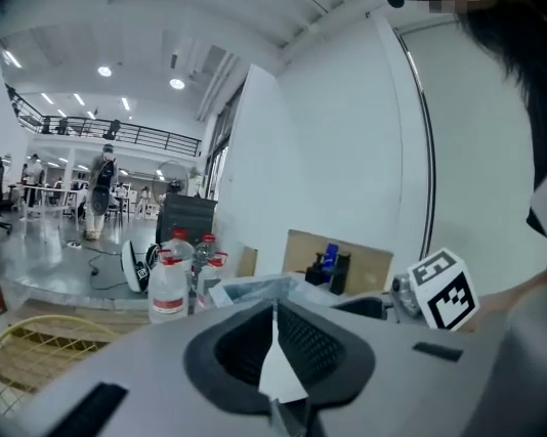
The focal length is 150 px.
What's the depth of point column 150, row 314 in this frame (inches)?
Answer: 30.6 inches.
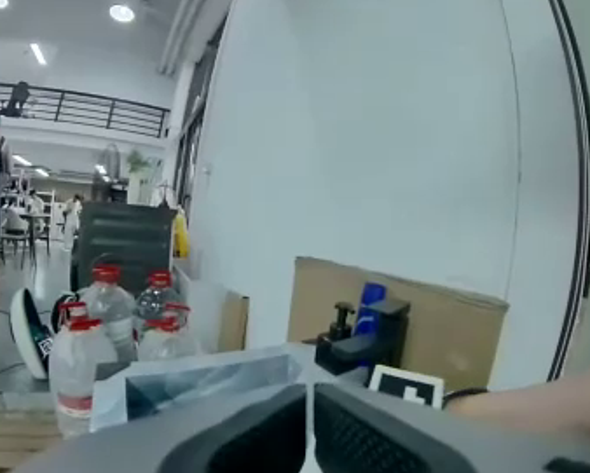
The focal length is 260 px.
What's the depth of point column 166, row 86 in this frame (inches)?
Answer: 228.2 inches.
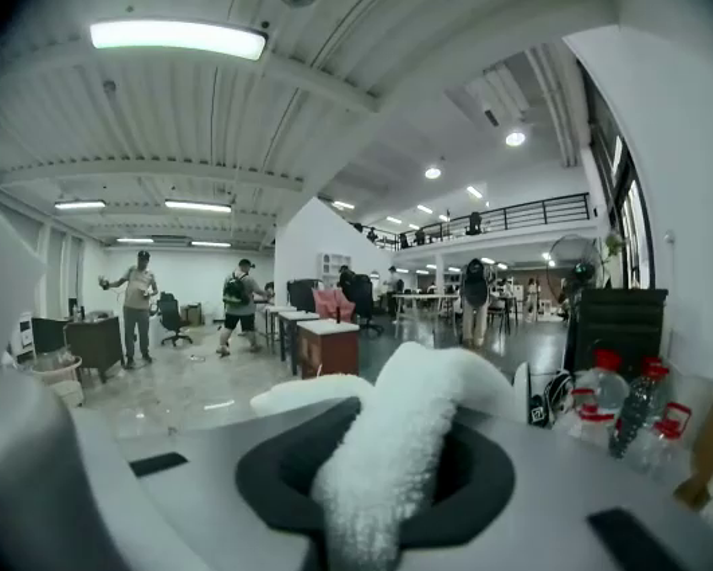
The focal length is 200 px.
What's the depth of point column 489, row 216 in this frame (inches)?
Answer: 224.9 inches.
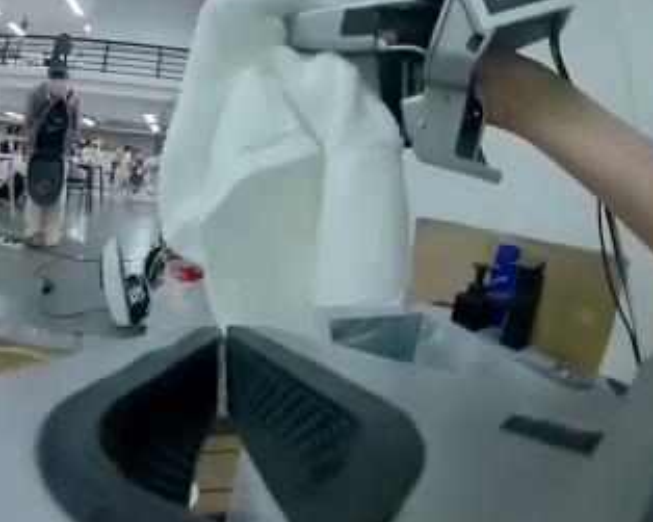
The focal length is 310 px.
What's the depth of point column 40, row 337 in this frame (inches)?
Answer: 40.6 inches.
